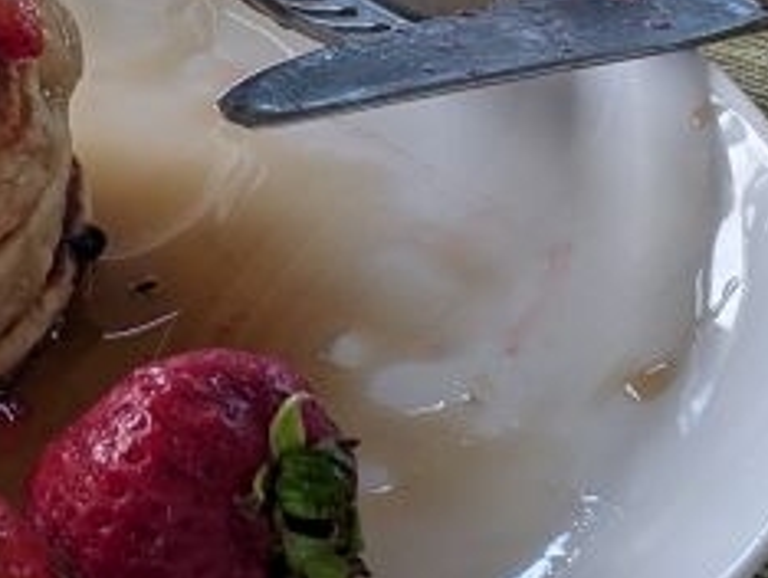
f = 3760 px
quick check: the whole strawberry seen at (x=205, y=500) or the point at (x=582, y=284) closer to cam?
whole strawberry seen at (x=205, y=500)
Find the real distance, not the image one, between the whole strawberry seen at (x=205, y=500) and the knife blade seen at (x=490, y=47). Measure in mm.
107
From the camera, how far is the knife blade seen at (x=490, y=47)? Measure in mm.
564
